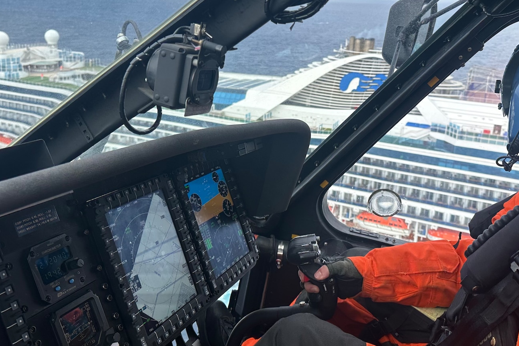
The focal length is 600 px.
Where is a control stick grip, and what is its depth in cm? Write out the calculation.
Pixel: (324, 295)
Opposite edges: (310, 263), (330, 318)
Apparent size = sqrt((330 - 310)**2 + (318 - 263)**2) = 59 px
Physical size ~ 13.0 cm
Distance from the camera = focal length * physical size / apparent size = 600 * 13.0 / 59 = 132.2 cm
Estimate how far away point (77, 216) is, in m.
1.05
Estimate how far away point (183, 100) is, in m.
1.19
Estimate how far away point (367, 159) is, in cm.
180.6
